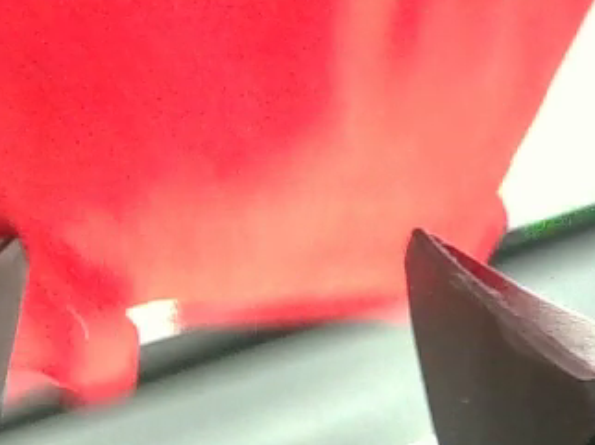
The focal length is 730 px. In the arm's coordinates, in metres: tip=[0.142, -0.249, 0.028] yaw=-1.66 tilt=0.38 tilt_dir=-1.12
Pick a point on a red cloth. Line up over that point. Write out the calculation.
Red cloth: at (196, 2)
Spot straight below the gripper: (183, 198)
Offset right in the picture ≈ 0.004 m
Offset up in the picture ≈ 0.049 m
Picture right, in the arm's axes = (cos(yaw), sin(yaw)) = (cos(-1.66), sin(-1.66)) = (-0.089, -0.996)
Picture up, in the arm's axes = (-sin(yaw), cos(yaw)) = (0.996, -0.089)
Move = offset right × picture right + offset up × picture up = 0.004 × (-0.089, -0.996) + 0.049 × (0.996, -0.089) = (0.048, -0.008) m
New position = tip + move = (0.142, -0.249) + (0.048, -0.008) = (0.190, -0.257) m
Distance to move = √(0.048² + (-0.008)²) = 0.049 m
Lined up to begin with (within 0.02 m)? 0.049 ≥ 0.02, so no
